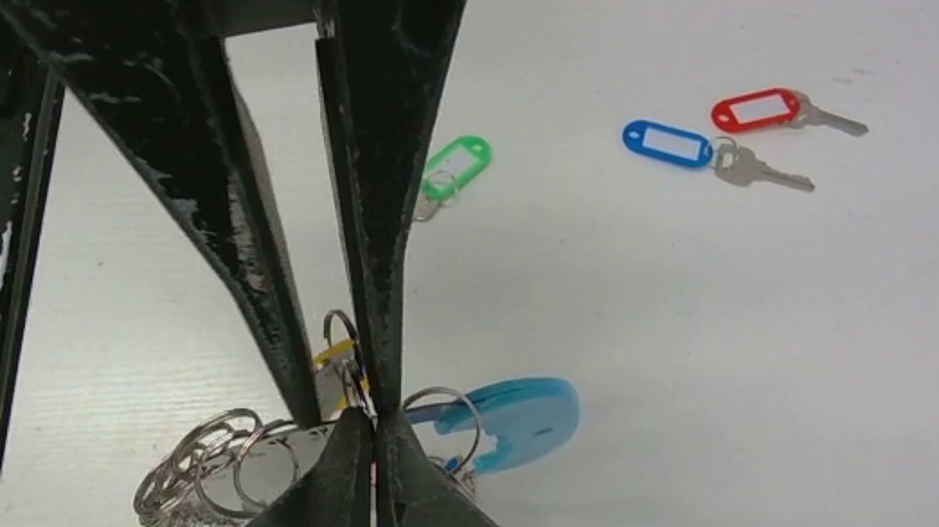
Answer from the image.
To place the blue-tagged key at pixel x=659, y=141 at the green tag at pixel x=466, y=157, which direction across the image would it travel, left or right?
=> Left.
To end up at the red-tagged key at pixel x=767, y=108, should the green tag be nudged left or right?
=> Right.
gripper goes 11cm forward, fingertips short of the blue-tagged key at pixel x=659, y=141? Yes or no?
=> Yes.
